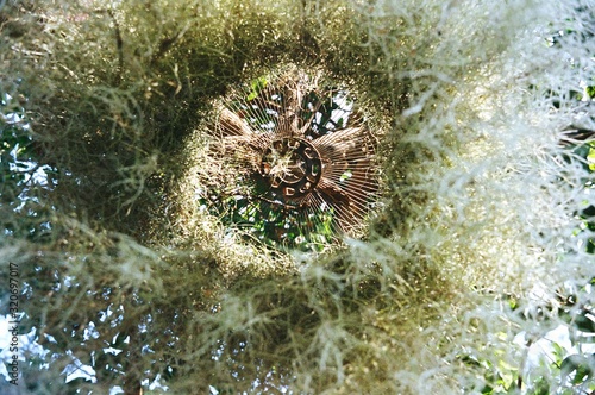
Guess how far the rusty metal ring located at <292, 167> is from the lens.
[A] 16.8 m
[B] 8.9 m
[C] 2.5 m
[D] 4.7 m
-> [C]
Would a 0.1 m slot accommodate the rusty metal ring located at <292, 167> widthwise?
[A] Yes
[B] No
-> [B]
